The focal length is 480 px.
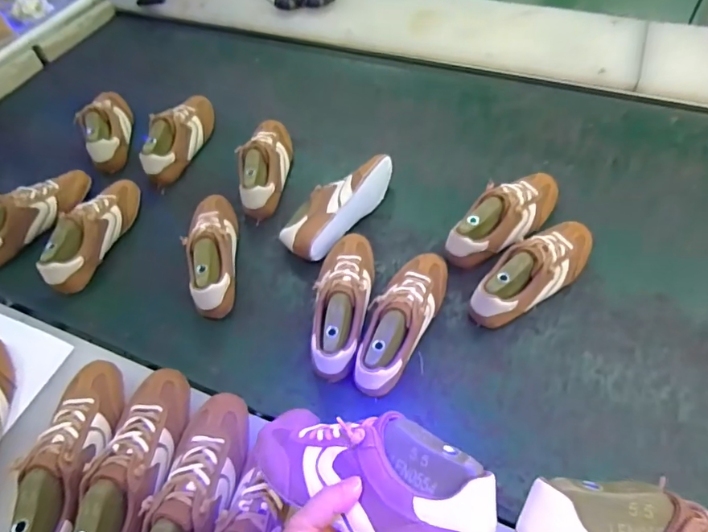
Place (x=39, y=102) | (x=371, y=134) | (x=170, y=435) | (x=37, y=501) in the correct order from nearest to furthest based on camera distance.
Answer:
1. (x=37, y=501)
2. (x=170, y=435)
3. (x=371, y=134)
4. (x=39, y=102)

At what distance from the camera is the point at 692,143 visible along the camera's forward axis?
884mm

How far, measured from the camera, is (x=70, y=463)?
0.503 m

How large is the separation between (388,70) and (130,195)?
0.600 metres

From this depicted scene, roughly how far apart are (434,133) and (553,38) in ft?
1.269

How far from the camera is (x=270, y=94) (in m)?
1.081

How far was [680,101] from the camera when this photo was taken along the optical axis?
0.945 meters

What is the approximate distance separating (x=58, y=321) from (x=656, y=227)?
991 mm

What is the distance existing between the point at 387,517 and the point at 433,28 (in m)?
1.100

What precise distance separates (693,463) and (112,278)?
0.881 metres

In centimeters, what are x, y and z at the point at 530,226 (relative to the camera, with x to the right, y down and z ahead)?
(28.8, -6.4, 78.0)

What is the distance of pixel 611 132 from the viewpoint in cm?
92.5

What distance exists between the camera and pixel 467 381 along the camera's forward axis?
65.2 cm

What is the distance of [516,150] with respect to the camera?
922mm

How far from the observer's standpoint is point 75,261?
766mm

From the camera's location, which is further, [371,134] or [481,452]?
[371,134]

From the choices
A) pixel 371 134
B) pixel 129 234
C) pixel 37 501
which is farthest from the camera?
pixel 371 134

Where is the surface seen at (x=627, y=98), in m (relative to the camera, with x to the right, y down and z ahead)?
(0.557, -0.341, 0.982)

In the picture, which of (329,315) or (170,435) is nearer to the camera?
(170,435)

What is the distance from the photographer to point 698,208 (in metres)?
0.812

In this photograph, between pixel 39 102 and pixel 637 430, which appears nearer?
pixel 637 430

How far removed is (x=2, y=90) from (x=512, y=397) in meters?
1.296

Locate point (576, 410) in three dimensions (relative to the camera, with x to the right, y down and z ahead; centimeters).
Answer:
(28.9, 18.8, 61.8)
